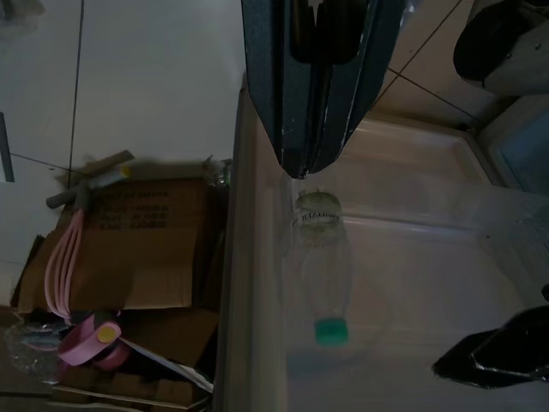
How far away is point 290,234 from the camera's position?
404mm

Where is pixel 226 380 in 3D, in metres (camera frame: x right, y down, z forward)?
(-0.048, 0.170, 0.342)

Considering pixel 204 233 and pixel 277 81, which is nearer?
pixel 277 81

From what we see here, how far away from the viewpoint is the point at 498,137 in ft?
2.359

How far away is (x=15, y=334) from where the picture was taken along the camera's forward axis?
28.97 inches

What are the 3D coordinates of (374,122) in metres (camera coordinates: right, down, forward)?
(0.212, -0.192, 0.722)

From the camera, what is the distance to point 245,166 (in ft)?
1.648

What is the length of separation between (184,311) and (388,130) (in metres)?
0.564

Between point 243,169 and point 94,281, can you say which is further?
point 94,281

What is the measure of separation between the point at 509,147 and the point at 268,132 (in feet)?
2.660

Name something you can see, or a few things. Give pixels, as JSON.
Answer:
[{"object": "green-capped bottle", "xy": [321, 275]}]

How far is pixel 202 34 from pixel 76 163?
445mm

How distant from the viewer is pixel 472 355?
173 millimetres

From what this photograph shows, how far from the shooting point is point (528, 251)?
1.656 feet

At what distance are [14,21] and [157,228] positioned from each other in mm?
425

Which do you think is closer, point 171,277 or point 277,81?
point 277,81

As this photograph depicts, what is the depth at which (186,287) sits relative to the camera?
2.170ft

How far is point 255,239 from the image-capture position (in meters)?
0.419
